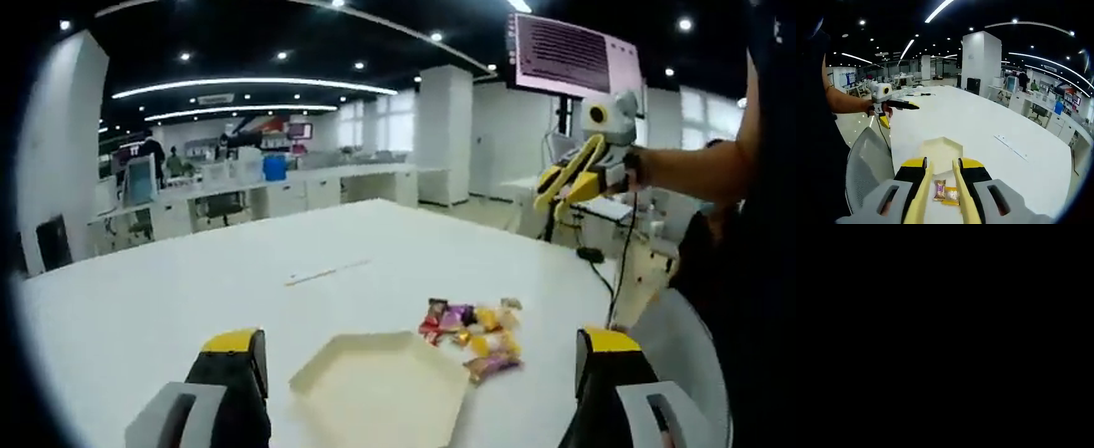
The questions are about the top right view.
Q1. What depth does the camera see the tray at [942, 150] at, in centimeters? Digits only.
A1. 45.0

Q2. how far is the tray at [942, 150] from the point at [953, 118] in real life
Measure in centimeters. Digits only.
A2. 33.6

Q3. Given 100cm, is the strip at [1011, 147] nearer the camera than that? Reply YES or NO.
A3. YES

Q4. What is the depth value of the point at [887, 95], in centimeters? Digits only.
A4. 32.3

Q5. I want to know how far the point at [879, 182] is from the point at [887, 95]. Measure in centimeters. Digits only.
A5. 33.8

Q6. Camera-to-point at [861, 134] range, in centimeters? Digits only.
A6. 30.1

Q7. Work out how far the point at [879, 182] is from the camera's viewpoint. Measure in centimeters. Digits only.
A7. 24.9

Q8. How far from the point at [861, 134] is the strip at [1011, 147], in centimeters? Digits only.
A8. 75.7

